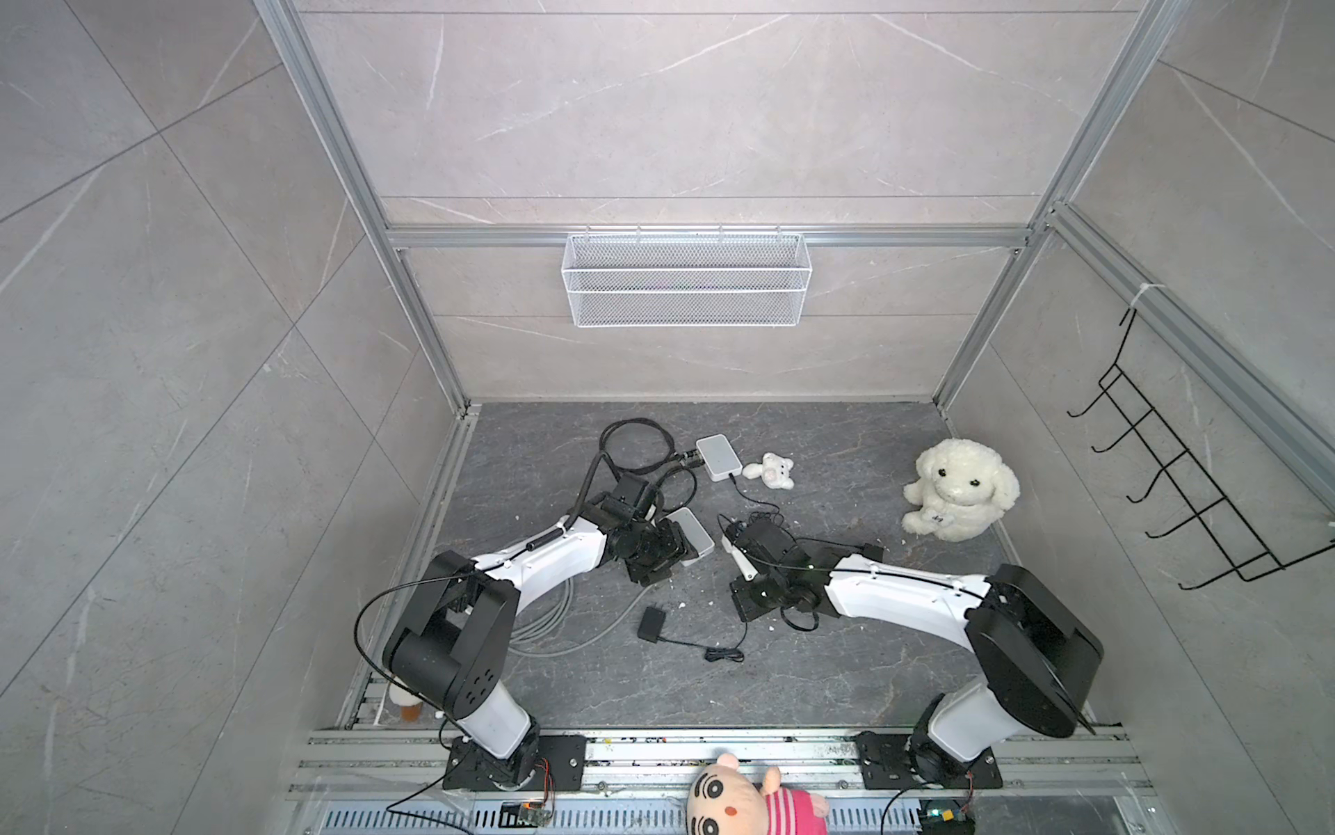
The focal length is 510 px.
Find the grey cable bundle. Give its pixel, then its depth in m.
(570, 590), 0.913 m
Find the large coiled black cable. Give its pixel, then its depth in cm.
(619, 423), 117.3 cm
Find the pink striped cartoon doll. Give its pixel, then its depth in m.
(729, 794), 0.659 m
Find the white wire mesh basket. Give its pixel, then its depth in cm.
(725, 285), 96.2 cm
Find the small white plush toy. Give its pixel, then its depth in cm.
(773, 470), 105.2 cm
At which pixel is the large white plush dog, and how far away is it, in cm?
(960, 492), 86.9 cm
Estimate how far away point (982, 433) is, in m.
1.146
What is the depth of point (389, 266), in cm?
96.1
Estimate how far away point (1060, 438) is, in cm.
93.0
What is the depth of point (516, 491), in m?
1.071
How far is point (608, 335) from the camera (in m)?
1.128
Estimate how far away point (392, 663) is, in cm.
46.8
